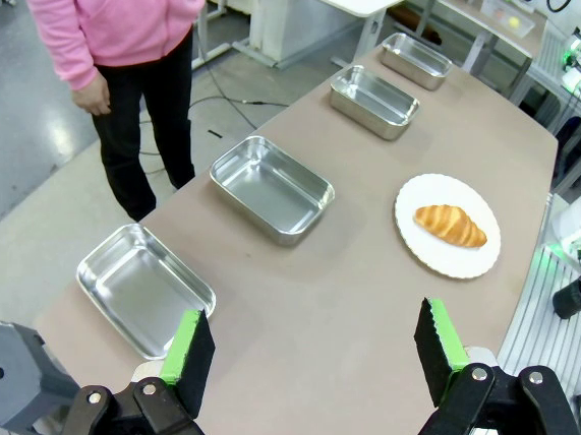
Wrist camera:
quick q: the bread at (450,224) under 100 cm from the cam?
Yes
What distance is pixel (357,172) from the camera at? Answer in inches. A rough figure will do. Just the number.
27
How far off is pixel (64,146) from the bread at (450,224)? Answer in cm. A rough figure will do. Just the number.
189
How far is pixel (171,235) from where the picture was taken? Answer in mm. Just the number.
561
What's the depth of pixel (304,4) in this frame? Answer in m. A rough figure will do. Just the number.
1.97
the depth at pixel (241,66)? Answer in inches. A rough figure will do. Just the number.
87
